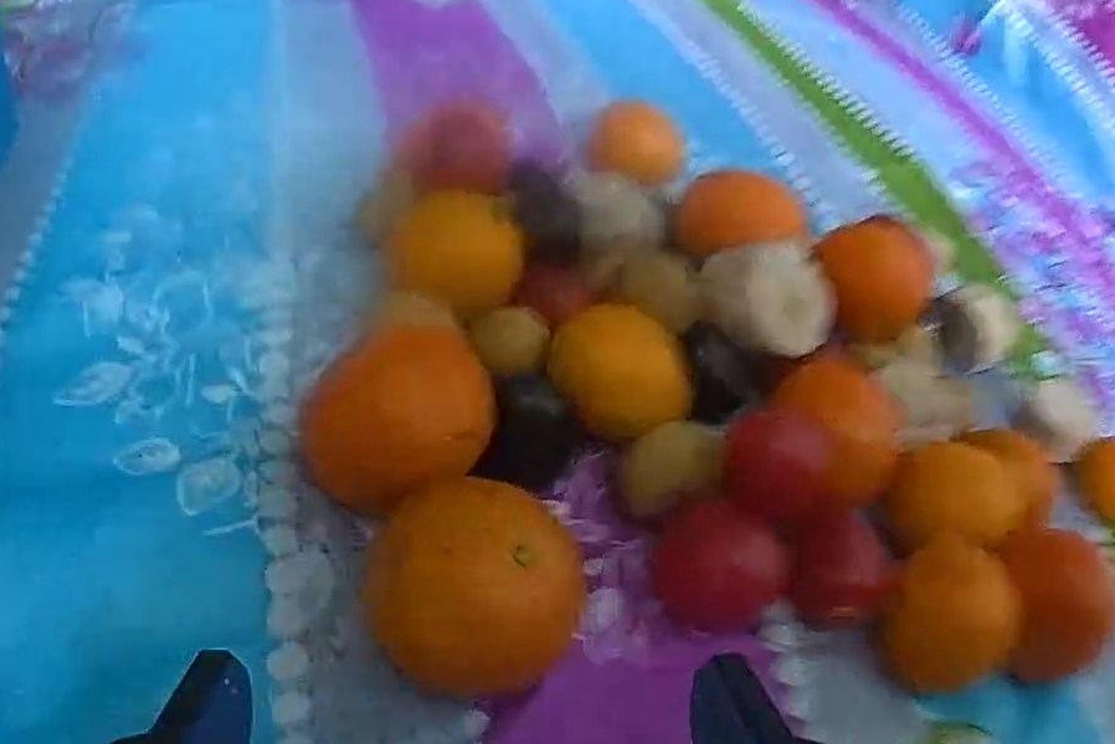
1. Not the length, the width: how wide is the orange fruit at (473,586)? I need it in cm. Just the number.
4.0
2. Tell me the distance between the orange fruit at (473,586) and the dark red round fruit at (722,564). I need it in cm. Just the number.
6.0
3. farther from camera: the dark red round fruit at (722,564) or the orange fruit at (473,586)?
dark red round fruit
